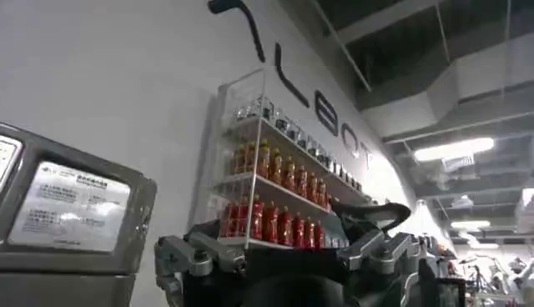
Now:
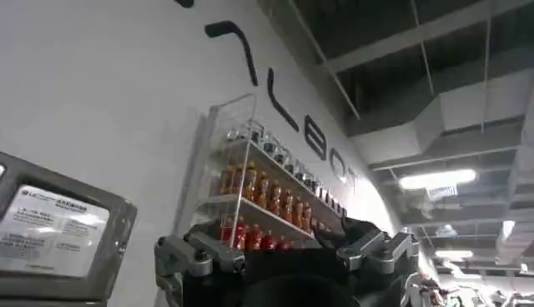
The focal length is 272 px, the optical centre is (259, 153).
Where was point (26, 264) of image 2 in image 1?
[53, 240]
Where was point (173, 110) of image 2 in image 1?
[182, 90]
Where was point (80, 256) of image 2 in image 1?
[105, 231]
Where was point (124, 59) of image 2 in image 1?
[129, 40]
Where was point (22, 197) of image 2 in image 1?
[42, 173]
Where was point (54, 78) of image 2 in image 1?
[61, 62]
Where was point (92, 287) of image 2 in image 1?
[119, 261]
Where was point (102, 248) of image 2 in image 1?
[125, 223]
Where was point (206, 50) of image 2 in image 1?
[210, 27]
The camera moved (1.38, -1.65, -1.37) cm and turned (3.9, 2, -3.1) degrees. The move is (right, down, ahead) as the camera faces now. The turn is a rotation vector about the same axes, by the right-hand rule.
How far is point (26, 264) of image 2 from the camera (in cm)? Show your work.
Same point in image 1: (53, 240)
Lens distortion: small
Without the rotation = (53, 240) rotated by (-3.9, -2, 3.1) degrees = (27, 251)
Disparity in y = 251 − 264 = -13 px
Pixels from centre = 251 − 153 = 98 px
Depth = (focal length × move down − pixels from centre × move ahead) ÷ disparity = (272 × (-1.65) − 98 × (-1.37)) ÷ (-13) = (-448.8 − (-134.26)) ÷ (-13) = -314.54 ÷ (-13) = 24.2 cm
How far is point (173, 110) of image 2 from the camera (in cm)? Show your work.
Same point in image 1: (182, 90)
Lens distortion: small
Without the rotation = (182, 90) rotated by (-3.9, -2, 3.1) degrees = (176, 104)
Disparity in y = 104 − 110 = -6 px, too small to triangulate
Estimated depth ≈ 99.1 cm
